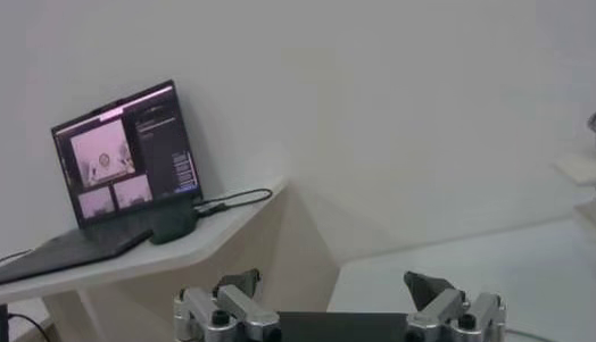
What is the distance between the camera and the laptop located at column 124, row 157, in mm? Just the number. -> 827
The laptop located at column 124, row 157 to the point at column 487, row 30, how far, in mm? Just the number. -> 749
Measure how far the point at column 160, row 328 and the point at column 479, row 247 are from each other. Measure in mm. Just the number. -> 811
